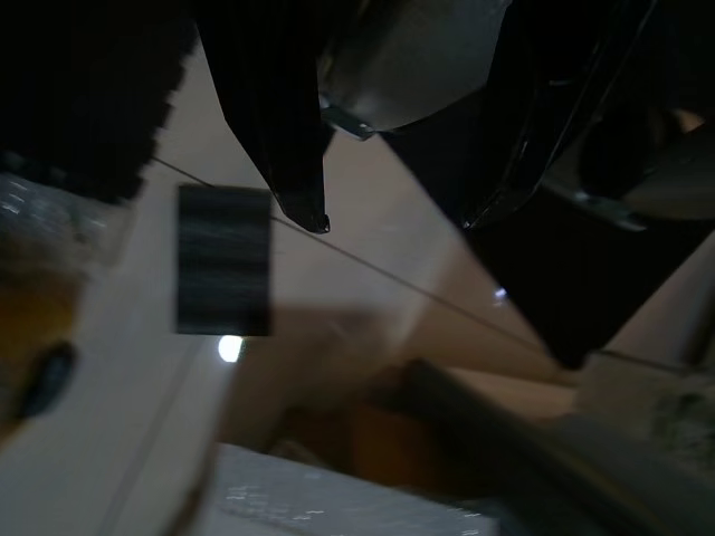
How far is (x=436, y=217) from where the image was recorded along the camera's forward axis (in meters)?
0.708

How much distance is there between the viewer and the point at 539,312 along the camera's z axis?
0.765 m

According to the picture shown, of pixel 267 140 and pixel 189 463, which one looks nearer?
pixel 267 140

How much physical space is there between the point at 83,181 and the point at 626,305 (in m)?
0.869

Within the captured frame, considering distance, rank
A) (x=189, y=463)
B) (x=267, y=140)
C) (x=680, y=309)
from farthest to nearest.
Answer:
1. (x=680, y=309)
2. (x=189, y=463)
3. (x=267, y=140)

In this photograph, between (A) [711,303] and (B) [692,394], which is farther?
(A) [711,303]

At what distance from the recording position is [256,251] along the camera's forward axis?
0.635 m

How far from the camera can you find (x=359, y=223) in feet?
2.237

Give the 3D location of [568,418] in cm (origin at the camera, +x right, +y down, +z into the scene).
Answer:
(18.6, 12.6, 38.9)

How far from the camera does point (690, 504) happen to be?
27.3cm

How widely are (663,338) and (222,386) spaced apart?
792mm

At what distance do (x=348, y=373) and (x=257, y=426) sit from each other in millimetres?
161

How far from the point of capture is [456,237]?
0.720m

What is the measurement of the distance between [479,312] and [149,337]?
1.683ft

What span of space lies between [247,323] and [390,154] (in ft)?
1.094

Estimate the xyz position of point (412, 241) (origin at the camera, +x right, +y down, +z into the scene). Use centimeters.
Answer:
(8.7, -5.5, 70.4)

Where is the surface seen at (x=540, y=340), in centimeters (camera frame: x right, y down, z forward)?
(31.9, 11.1, 77.1)

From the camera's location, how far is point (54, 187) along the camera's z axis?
0.462 metres

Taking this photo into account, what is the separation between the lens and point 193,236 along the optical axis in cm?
60.9

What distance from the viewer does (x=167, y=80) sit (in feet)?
1.885

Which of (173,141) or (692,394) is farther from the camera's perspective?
(173,141)

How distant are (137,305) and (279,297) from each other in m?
0.195

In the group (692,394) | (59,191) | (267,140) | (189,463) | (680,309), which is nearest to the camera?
(267,140)
